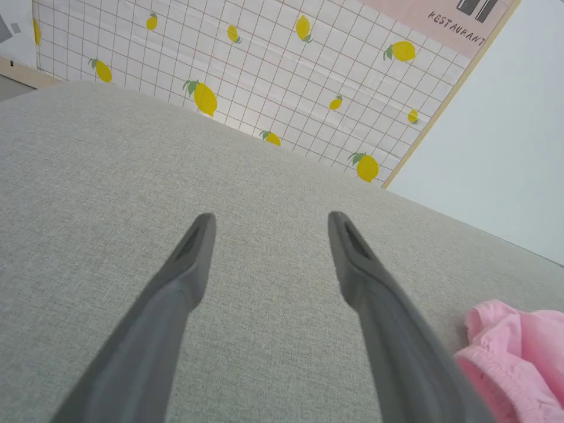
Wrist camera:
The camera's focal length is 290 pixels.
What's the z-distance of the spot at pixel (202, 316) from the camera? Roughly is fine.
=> 0.19 m or so.
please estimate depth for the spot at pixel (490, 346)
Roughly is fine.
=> 0.24 m, roughly.
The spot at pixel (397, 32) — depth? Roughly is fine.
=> 0.78 m, roughly.
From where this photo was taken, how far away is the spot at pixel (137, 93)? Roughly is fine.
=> I'd estimate 0.41 m.
